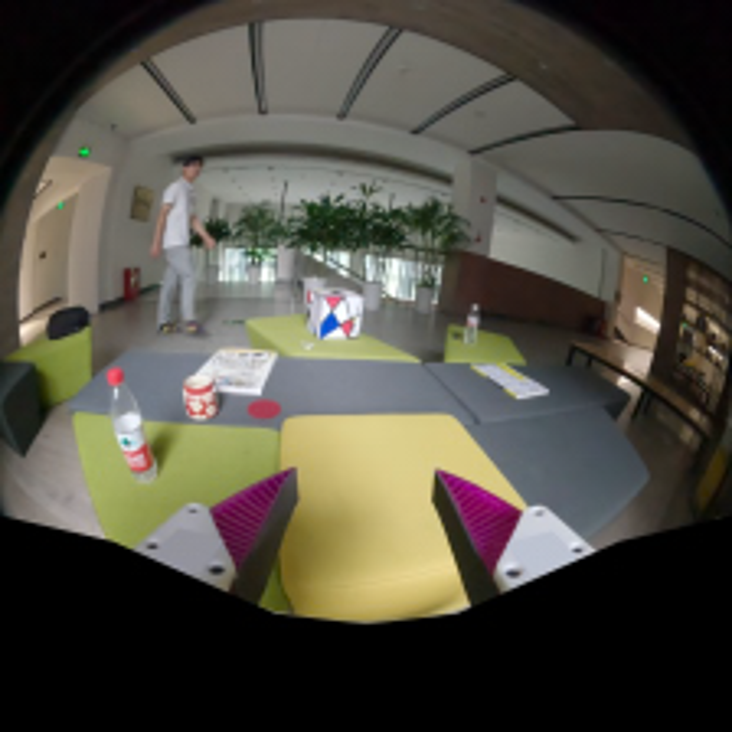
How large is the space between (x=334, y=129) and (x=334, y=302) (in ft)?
13.521

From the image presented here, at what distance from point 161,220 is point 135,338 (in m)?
1.231

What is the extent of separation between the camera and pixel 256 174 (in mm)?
5733

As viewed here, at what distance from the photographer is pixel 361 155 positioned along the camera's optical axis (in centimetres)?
486.8

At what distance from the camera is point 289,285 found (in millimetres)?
5877

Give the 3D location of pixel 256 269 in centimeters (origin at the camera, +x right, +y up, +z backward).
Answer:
(-235.3, 204.3, -556.4)

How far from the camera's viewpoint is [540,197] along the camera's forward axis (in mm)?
4703

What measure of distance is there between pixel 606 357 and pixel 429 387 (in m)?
2.512

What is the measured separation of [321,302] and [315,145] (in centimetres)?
523.3

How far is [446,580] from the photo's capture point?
0.303 m

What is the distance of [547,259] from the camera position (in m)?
8.266

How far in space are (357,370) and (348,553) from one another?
0.763 m

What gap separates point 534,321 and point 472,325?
5343 millimetres

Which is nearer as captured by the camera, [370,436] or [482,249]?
[370,436]

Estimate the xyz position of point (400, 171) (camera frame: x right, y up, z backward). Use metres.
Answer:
(0.744, 4.273, -5.224)

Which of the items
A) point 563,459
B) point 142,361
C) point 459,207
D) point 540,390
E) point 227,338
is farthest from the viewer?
point 459,207

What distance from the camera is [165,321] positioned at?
252.4cm

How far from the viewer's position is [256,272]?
558.9 centimetres

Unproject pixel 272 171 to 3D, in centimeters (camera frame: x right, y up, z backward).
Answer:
(-233.6, 482.4, -562.1)

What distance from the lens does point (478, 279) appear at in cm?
481.1

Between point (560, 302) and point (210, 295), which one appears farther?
point (560, 302)

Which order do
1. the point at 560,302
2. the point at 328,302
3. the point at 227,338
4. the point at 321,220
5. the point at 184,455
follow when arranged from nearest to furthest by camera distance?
1. the point at 184,455
2. the point at 328,302
3. the point at 227,338
4. the point at 321,220
5. the point at 560,302

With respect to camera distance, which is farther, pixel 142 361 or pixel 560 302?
pixel 560 302
